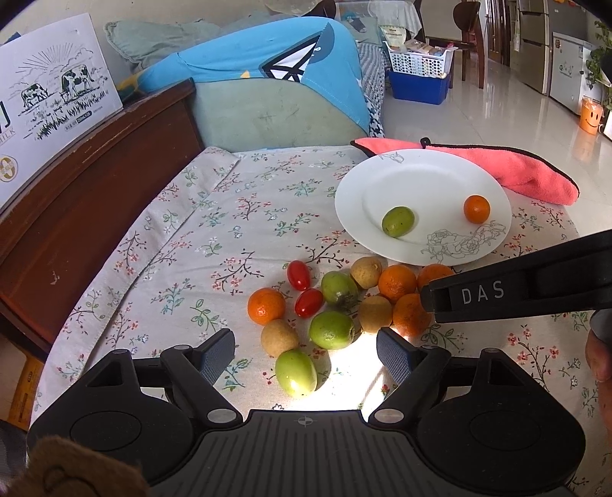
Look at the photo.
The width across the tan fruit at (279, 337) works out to 0.026 metres.
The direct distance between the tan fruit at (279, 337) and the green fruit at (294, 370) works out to 0.029 metres.
